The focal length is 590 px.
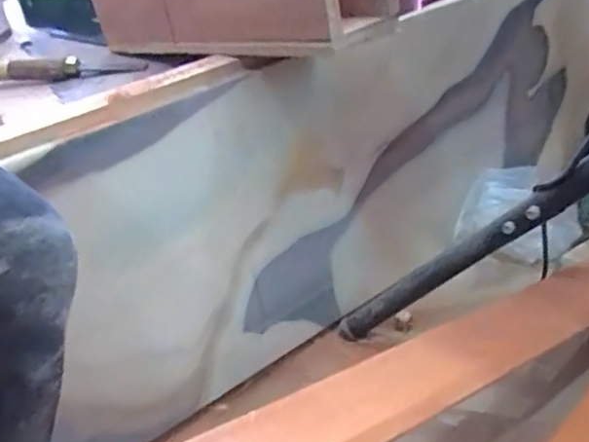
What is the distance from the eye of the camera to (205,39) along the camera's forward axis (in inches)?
26.29

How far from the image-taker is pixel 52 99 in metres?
0.757

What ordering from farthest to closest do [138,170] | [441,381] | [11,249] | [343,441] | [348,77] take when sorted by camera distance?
[348,77] > [138,170] > [441,381] > [343,441] > [11,249]

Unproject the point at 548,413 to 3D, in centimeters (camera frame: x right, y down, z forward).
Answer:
(28.1, 21.3, 65.5)

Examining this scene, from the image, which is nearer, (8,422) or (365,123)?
(8,422)

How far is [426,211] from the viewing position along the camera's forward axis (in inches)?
33.45

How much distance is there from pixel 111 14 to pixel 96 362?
43.7 centimetres

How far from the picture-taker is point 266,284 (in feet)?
2.418

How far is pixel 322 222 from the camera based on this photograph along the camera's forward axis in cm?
75.2

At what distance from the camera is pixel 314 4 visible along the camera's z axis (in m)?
0.535

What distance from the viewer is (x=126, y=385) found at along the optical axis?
25.85 inches

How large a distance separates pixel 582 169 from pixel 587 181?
1.5 centimetres

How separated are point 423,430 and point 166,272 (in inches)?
13.48

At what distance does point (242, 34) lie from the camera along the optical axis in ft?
2.051

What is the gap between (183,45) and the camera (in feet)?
2.286

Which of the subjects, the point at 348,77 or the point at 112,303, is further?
the point at 348,77

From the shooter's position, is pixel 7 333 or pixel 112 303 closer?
pixel 7 333

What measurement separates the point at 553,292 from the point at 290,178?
1.092 feet

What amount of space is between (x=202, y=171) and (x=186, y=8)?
0.631ft

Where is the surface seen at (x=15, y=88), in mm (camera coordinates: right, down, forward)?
(-360, -171, 749)

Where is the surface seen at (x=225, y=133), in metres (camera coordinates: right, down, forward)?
(-0.077, -0.097, 0.651)

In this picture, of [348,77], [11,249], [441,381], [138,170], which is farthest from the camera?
[348,77]

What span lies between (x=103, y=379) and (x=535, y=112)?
741mm
